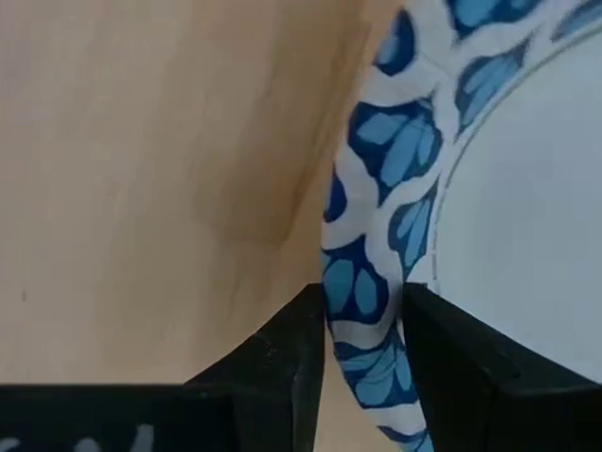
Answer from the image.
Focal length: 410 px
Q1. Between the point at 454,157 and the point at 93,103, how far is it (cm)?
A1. 10.1

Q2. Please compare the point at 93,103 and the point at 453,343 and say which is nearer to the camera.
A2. point at 453,343

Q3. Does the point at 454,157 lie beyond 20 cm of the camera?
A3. no

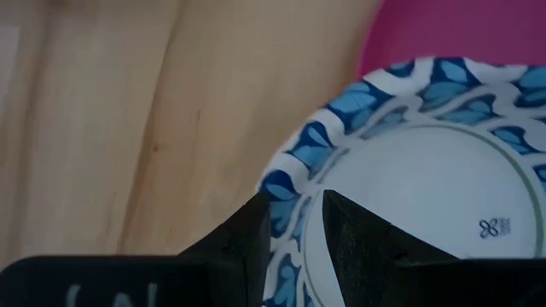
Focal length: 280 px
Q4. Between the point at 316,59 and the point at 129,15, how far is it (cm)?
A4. 12.2

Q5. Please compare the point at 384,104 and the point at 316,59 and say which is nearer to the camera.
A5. point at 384,104

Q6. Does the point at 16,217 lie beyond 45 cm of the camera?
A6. no

